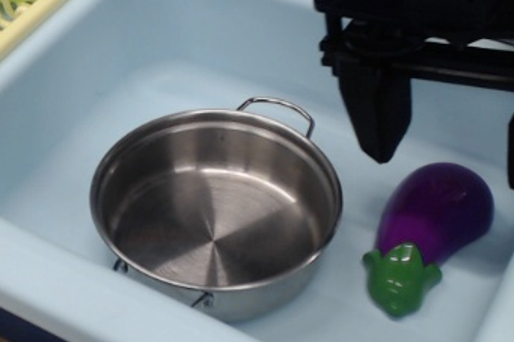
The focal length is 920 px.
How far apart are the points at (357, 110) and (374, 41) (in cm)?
2.7
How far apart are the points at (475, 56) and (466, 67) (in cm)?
0.5
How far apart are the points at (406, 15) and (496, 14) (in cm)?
2.9
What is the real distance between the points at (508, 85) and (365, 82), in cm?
4.8
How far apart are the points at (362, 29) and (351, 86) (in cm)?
2.1
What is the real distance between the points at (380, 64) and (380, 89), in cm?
1.0
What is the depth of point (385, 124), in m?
0.347
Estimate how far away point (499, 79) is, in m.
0.312
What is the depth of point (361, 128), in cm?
34.9
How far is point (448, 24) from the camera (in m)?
0.301
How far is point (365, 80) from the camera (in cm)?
33.1
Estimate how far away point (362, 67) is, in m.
0.328
